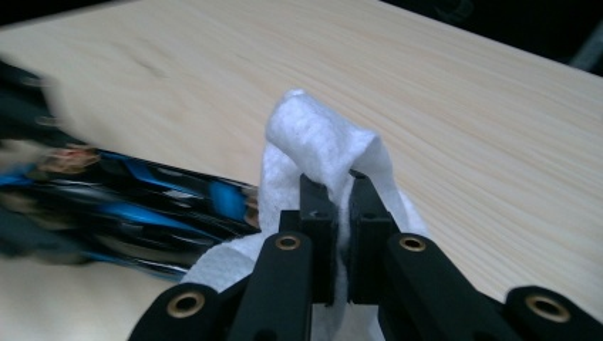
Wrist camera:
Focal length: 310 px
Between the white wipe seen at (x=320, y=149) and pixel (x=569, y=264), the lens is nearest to the white wipe seen at (x=320, y=149).
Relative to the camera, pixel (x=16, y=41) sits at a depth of 13in.
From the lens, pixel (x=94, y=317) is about 6in away.
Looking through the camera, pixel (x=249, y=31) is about 14in away.
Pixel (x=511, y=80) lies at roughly 12in from the camera.
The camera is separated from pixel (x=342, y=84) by 11in.
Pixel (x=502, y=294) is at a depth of 6in.
